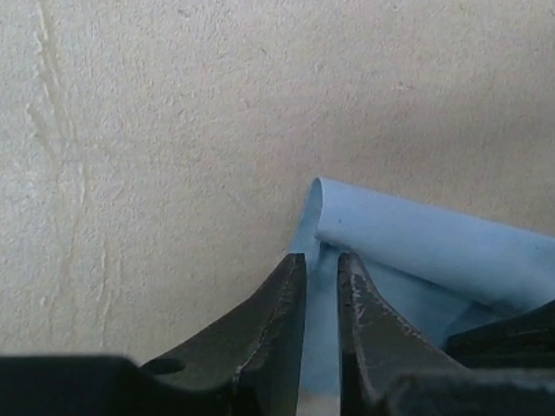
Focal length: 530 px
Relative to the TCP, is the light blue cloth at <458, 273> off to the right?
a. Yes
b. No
a
